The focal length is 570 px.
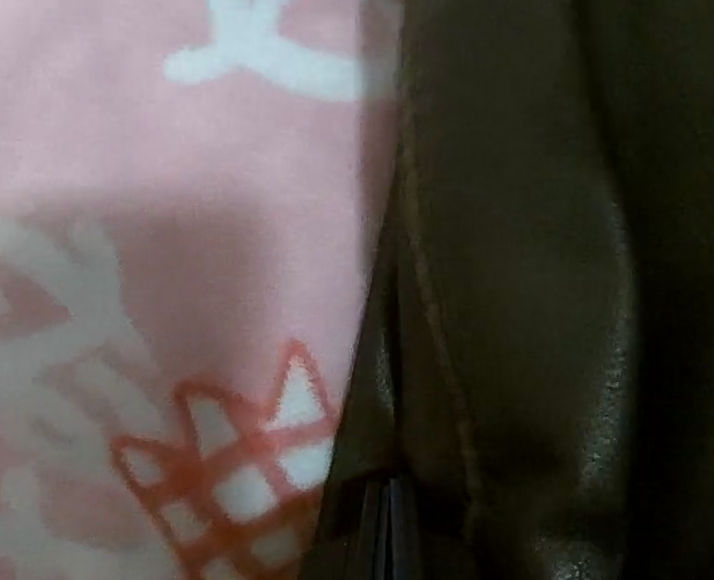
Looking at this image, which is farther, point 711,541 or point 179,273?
point 179,273

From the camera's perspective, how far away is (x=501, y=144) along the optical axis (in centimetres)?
10.1

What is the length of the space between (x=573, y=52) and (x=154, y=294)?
0.323ft

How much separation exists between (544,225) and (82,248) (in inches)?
3.66

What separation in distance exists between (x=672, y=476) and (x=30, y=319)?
128 mm

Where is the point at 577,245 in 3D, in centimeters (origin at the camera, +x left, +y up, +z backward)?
(-3.8, 0.8, -9.2)

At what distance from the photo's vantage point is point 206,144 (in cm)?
12.2

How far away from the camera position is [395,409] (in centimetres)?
11.8

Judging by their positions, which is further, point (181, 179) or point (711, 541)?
point (181, 179)

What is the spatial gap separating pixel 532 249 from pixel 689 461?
4.6 cm

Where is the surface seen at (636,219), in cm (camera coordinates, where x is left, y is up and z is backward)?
(-4.8, 1.3, -8.9)

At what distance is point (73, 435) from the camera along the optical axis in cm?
10.7

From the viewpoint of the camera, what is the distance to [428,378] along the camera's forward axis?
0.107 meters

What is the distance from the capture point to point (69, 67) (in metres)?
0.112

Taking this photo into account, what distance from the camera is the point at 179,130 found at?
0.120 m

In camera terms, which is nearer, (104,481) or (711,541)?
(711,541)

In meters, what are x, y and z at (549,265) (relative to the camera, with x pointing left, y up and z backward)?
(-0.033, 0.005, -0.093)

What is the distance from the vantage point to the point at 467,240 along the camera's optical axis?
10.2cm

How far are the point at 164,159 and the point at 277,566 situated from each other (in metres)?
0.095

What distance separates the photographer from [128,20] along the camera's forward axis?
11.7cm

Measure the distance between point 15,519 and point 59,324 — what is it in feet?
0.147
